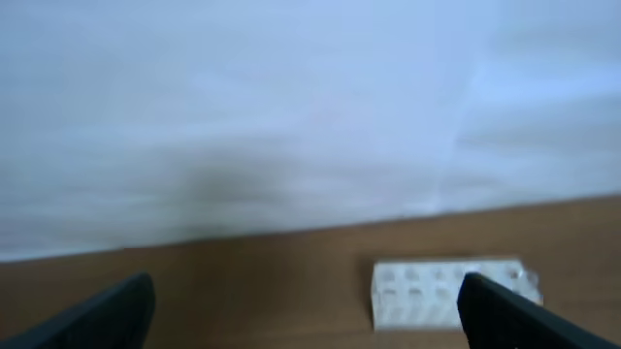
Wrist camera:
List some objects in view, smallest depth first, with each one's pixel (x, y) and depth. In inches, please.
1. white sheet: [132, 122], 14.0 in
2. white perforated plastic block: [406, 295], 14.3 in
3. white sheet: [542, 116], 15.6 in

